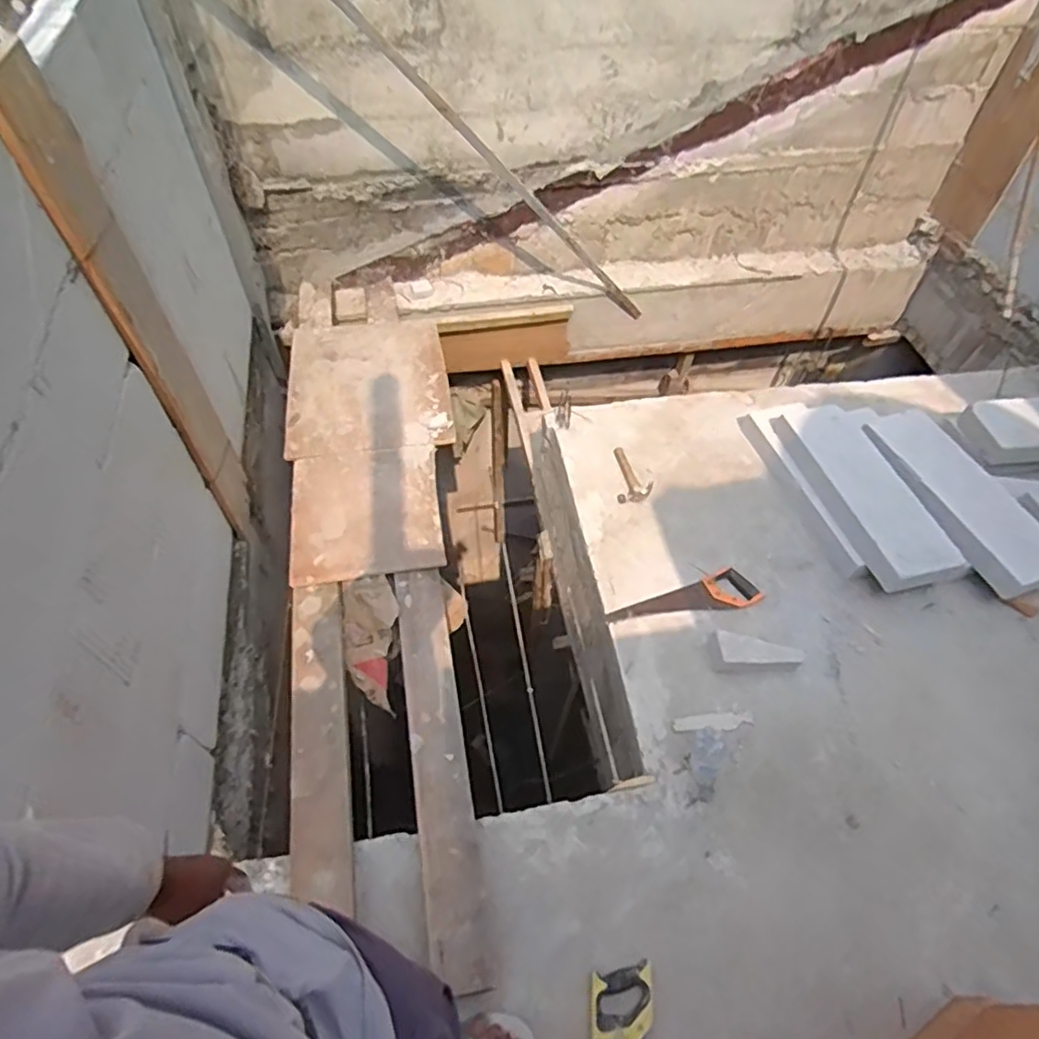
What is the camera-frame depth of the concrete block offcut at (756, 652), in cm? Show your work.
Edge pixels: (709, 644), (803, 662)
True size across the line of sight ≈ 23.3 cm
Apparent size = √((803 - 709)² + (662 - 644)²) = 96 px
Focal length ≈ 630 px
Distance = focal length · true size / apparent size = 630 · 23.3 / 96 = 152.9 cm
